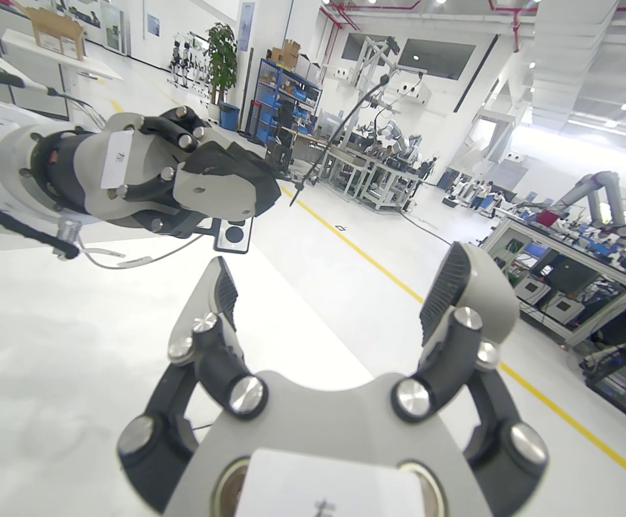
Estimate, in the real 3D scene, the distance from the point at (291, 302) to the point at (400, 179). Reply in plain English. It's about 4.19 m.
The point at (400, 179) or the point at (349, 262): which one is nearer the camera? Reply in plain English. The point at (349, 262) sits closer.
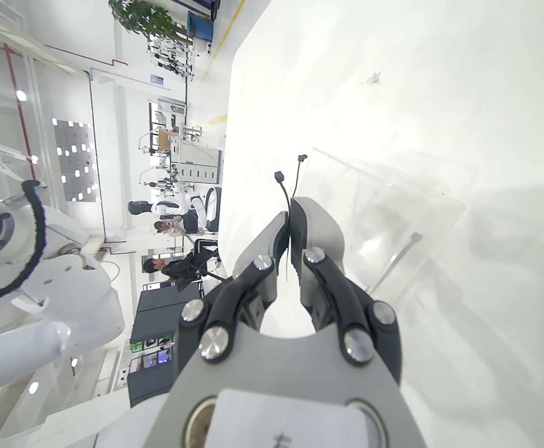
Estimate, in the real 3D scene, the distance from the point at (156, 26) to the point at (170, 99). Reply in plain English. It's about 1.74 m.
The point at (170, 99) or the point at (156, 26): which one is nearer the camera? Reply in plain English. The point at (156, 26) sits closer.
